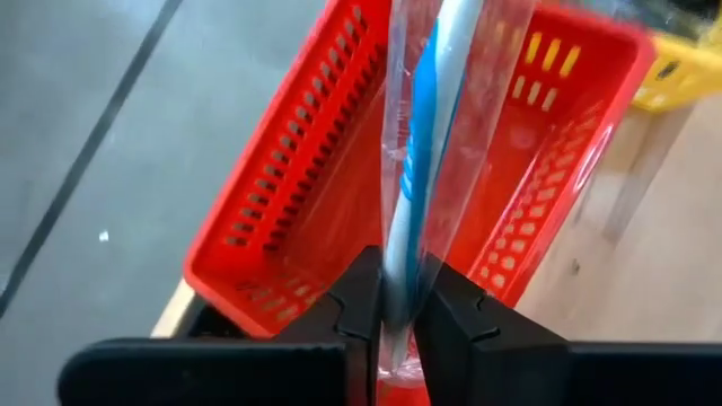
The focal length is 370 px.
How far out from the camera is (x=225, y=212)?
0.476ft

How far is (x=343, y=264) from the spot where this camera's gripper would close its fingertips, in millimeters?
74

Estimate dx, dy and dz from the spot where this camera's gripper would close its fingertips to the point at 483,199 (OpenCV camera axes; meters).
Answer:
(0.045, -0.022, 0.059)

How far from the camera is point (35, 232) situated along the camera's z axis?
4.790ft

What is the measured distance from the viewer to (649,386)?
36mm

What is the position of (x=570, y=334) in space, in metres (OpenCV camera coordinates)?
(0.087, 0.054, 0.153)

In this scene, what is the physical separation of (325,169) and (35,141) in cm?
195.7

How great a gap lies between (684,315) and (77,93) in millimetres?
1986

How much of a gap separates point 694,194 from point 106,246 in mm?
1628

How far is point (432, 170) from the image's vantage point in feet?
0.253

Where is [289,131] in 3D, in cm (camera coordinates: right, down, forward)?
(-3.1, -3.1, 15.4)

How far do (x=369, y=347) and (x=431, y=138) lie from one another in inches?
1.66

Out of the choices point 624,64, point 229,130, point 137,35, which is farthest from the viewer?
point 137,35

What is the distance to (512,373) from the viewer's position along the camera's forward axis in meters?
0.048

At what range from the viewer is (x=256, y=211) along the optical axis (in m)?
0.162

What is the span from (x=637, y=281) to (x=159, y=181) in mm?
1457

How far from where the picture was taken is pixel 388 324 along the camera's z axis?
0.091 metres

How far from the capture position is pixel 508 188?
16.7cm

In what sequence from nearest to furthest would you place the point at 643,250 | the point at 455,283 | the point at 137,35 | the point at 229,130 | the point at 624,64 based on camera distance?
1. the point at 455,283
2. the point at 624,64
3. the point at 643,250
4. the point at 229,130
5. the point at 137,35

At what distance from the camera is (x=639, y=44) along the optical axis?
0.365 ft

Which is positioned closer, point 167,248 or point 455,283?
point 455,283

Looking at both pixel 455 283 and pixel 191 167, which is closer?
pixel 455 283

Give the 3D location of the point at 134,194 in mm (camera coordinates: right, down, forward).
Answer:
(-850, -43, 1345)

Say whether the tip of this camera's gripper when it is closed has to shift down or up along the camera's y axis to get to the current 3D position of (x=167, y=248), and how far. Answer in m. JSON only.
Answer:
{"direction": "down", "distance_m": 0.129}

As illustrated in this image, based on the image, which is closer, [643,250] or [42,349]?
[643,250]

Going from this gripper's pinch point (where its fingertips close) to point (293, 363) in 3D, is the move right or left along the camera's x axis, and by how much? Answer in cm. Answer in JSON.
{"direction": "left", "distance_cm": 1.7}

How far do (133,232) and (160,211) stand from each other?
13.7 cm
